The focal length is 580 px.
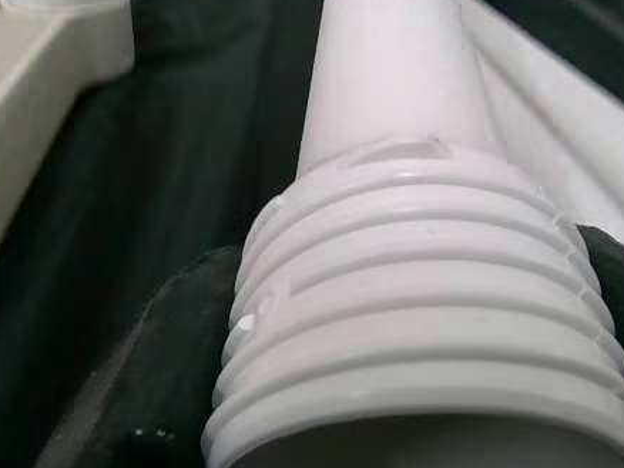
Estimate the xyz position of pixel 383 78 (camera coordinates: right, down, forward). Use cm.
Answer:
(1.3, -2.8, 10.1)

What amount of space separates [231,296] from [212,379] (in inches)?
0.50

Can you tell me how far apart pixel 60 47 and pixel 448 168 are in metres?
0.226

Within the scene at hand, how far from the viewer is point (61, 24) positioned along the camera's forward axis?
247 millimetres

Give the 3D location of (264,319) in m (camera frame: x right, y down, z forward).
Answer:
(-0.005, 0.009, 0.061)

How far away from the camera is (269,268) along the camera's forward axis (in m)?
0.066

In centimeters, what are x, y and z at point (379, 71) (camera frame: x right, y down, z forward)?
(1.2, -3.0, 10.3)

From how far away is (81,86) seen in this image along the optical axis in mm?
273

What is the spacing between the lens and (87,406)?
2.44 inches

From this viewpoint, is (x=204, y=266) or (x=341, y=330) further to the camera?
(x=204, y=266)

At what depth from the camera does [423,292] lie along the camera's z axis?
0.055 metres

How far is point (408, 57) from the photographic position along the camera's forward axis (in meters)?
0.106

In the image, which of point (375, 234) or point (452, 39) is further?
point (452, 39)

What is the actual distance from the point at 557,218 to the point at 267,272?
34 mm

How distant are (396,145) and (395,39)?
0.163 ft

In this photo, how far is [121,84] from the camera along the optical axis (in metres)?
0.288

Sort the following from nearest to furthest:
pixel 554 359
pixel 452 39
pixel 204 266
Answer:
pixel 554 359
pixel 204 266
pixel 452 39

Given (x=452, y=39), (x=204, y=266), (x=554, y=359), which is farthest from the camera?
(x=452, y=39)

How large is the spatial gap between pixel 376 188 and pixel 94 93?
24.9 centimetres

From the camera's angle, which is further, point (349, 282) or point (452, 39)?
point (452, 39)

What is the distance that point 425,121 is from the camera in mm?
88

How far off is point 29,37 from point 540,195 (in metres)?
0.245

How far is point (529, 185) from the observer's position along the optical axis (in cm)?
6.6
